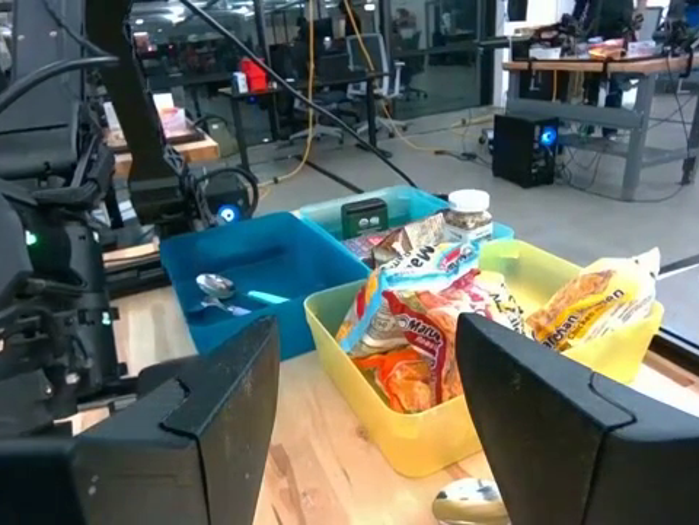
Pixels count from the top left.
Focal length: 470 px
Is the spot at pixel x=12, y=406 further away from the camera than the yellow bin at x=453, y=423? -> No.
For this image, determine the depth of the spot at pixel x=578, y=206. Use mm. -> 3033 millimetres.
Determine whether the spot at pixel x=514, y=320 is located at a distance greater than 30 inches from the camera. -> No.
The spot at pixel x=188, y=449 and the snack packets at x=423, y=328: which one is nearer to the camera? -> The spot at pixel x=188, y=449.
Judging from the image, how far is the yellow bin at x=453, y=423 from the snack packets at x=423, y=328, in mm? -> 68 millimetres.
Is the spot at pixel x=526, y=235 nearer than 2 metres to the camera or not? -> No.
